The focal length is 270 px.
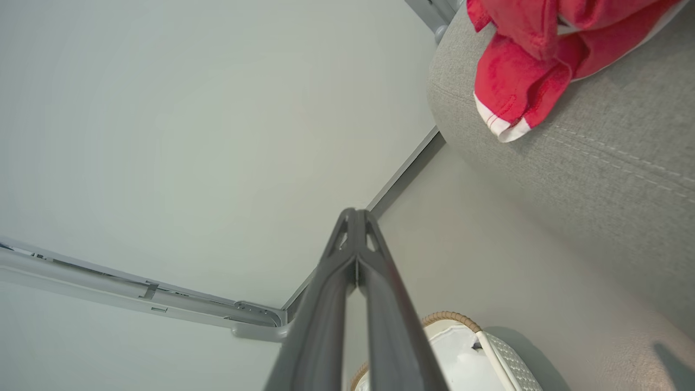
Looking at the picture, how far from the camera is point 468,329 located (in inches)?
14.40

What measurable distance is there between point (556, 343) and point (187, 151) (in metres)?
0.76

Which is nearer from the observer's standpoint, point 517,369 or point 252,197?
point 517,369

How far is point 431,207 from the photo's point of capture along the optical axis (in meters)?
0.68

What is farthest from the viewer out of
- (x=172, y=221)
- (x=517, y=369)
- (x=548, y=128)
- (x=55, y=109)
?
(x=172, y=221)

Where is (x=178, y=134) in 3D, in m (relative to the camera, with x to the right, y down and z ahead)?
(-0.362, -0.132, 0.565)

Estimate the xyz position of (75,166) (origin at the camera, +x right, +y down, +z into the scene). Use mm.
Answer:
(-582, -63, 546)

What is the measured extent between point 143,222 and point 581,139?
822mm

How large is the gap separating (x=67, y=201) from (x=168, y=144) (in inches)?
10.97

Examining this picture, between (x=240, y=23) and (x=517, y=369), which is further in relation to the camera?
(x=240, y=23)

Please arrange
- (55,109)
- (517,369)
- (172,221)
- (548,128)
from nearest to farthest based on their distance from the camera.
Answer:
(548,128), (517,369), (55,109), (172,221)

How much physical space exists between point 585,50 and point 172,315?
0.89 meters

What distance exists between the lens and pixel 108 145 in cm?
54.1

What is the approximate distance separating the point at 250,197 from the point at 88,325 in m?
0.44

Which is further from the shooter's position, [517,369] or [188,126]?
[188,126]

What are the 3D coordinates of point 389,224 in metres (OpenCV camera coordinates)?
(0.125, 0.084, 0.786)

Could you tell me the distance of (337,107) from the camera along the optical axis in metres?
0.61

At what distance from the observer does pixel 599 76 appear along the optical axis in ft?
0.51

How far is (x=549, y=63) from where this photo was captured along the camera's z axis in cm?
16.9

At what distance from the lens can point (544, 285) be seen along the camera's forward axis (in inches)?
16.40

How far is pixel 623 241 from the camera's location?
0.17 metres

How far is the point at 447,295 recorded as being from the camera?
0.55m

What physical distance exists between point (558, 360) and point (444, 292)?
21.5 centimetres
